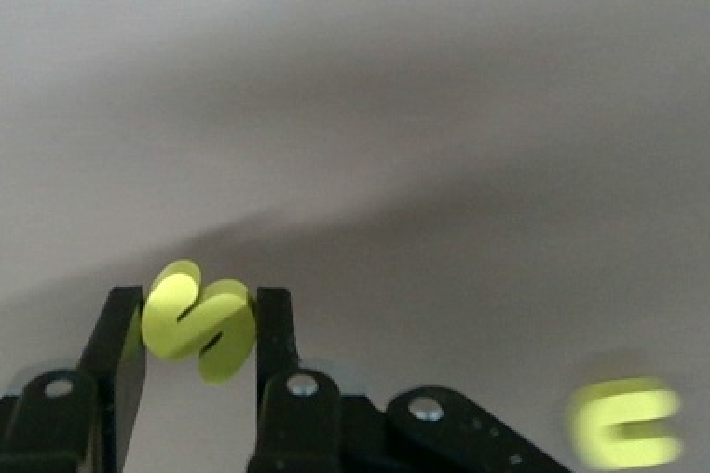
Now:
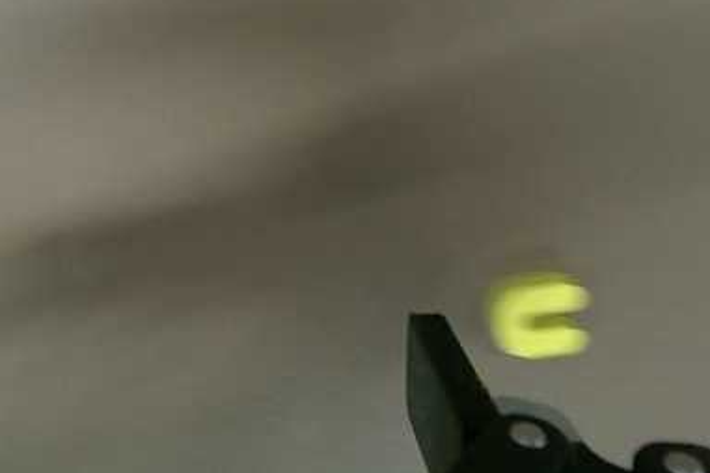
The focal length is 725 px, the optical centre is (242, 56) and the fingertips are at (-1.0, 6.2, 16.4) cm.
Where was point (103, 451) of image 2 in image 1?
out of view
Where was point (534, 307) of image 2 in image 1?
[620, 415]
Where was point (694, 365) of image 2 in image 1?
out of view
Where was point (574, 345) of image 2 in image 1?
[664, 454]
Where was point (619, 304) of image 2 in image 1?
out of view
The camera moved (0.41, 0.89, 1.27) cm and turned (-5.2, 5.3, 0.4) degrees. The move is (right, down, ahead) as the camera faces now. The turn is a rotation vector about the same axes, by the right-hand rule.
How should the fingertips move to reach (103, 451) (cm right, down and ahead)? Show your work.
Same point in image 1: out of view, so can't triangulate
Depth by eye: about 21.9 cm
Right of the camera: about -4.2 cm
Down from the camera: about 12.1 cm
From the fingertips = (right, down, depth) - fingertips = (-4.2, 12.1, 21.9) - (-1.0, 6.2, 16.4) = (-3.2, 5.9, 5.5) cm
Between the fingers? no
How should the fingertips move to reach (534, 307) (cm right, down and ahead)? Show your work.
Same point in image 1: (620, 415)
Lens distortion: small, but the point shifts too little to triangulate reliably
Depth by eye: about 21.2 cm
Right of the camera = (x - centre x) * depth / focal length = (534 - 242) * 21.2 / 725 = 8.5 cm
Down from the camera = (y - centre y) * depth / focal length = (307 - 56) * 21.2 / 725 = 7.3 cm
From the fingertips = (right, down, depth) - fingertips = (8.5, 7.3, 21.2) - (-1.0, 6.2, 16.4) = (9.5, 1.1, 4.8) cm
Between the fingers? no
